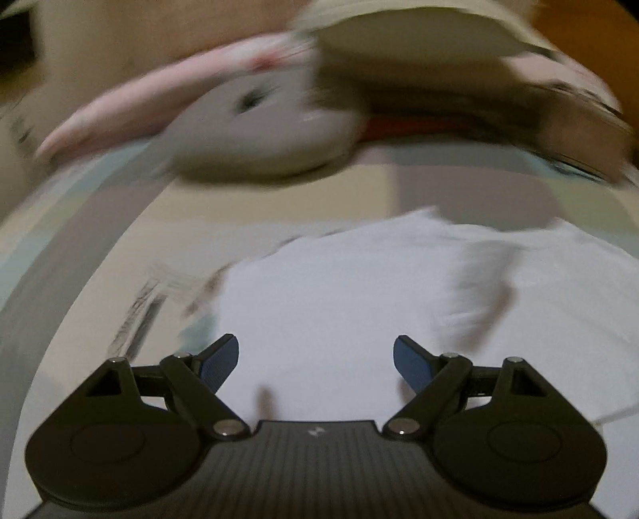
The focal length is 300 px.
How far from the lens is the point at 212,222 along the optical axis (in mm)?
332

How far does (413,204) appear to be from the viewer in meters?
0.31

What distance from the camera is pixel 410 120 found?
48.0 cm

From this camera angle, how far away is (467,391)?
87 mm

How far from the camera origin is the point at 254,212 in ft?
1.11

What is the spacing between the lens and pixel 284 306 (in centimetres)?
23.2

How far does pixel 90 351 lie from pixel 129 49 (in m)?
2.61

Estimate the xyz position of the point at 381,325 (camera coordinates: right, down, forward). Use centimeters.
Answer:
(4.7, 4.0, 20.9)

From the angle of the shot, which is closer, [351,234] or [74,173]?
[351,234]

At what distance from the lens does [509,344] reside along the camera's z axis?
179 mm

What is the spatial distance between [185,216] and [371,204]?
0.748ft

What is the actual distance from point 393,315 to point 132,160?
664mm

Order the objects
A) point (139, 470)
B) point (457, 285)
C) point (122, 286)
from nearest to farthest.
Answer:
point (139, 470) < point (457, 285) < point (122, 286)

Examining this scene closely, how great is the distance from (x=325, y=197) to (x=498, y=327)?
0.23 metres

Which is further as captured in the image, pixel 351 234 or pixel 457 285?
pixel 351 234

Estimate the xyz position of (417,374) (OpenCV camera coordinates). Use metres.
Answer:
(0.041, 0.043, 0.112)

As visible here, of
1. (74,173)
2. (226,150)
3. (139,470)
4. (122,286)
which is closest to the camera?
(139,470)

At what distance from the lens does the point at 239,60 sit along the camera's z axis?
19.43 inches

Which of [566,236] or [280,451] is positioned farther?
[566,236]

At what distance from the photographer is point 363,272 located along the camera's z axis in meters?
0.25

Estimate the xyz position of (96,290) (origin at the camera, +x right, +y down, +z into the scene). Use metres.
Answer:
(-0.249, 0.025, 0.271)

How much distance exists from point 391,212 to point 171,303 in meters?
0.24

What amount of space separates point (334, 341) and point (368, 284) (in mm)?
58
